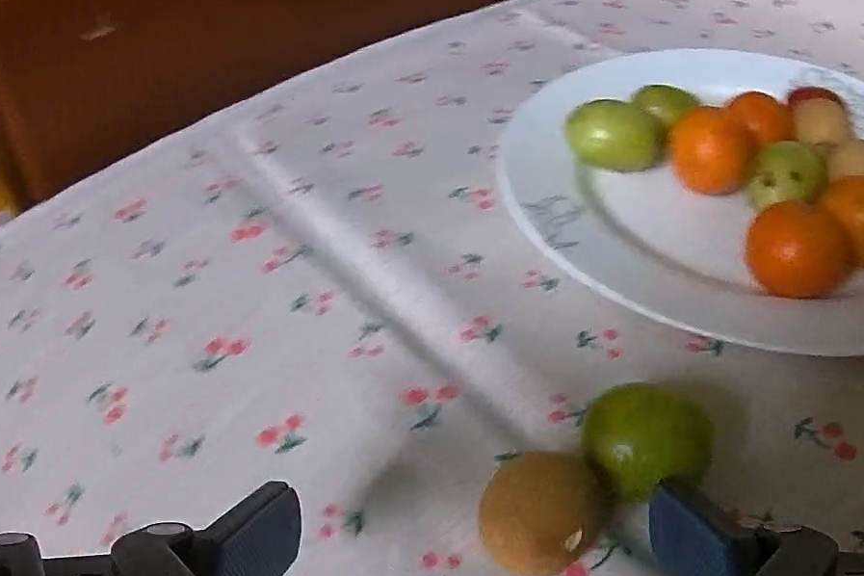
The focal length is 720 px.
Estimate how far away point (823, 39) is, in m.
0.370
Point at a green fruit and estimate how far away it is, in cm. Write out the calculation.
Location: (641, 433)
Endpoints: (585, 455), (710, 421)
Size in pixels = sqrt((710 - 585)**2 + (455 - 421)**2) = 130 px
True size ~ 3.1 cm
Depth = focal length * true size / size in pixels = 720 * 3.1 / 130 = 17.2 cm
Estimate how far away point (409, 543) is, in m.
0.170
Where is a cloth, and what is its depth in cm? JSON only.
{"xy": [304, 290], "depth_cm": 24.1}
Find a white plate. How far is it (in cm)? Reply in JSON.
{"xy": [658, 247], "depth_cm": 23.6}
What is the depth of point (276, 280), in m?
0.246
